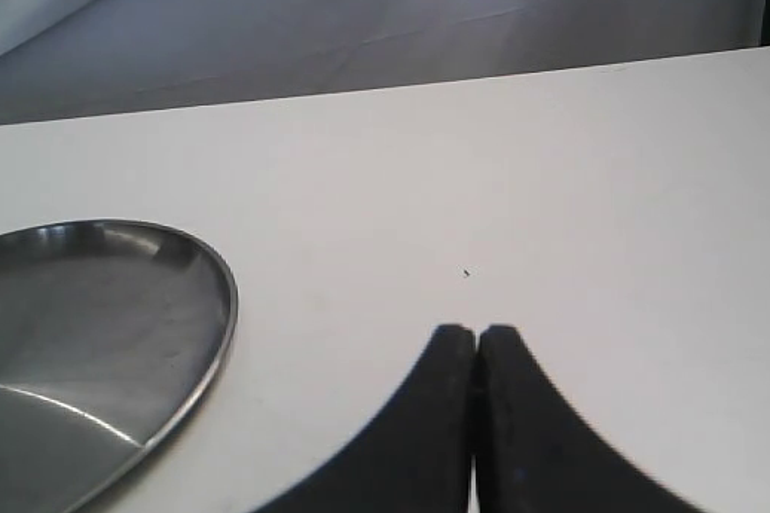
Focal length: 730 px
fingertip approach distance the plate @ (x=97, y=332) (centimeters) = 26
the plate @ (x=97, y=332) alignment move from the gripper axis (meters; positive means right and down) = (-0.20, 0.13)
